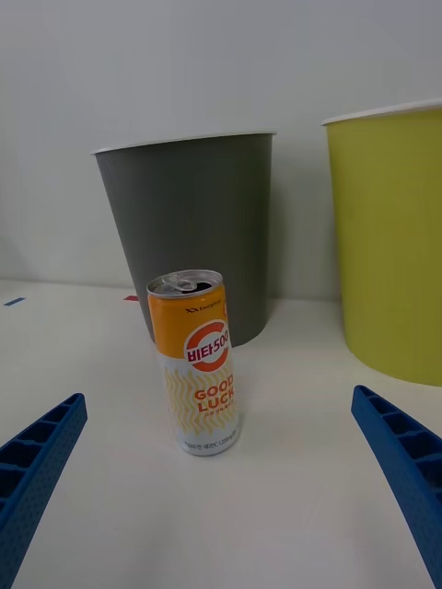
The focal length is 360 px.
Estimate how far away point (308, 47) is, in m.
0.41
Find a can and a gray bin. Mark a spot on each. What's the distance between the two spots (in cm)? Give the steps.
Can: pixel (189, 319), depth ≈ 22.7 cm
Gray bin: pixel (211, 203), depth ≈ 35.4 cm
Gap across the image ≈ 10.6 cm
Depth gap = 35.4 - 22.7 = 12.7 cm
Total distance = sqrt(gap across the image^2 + depth gap^2) = sqrt(10.6^2 + 12.7^2) = 16.5 cm
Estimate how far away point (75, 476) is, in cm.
27.0
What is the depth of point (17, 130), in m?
0.63
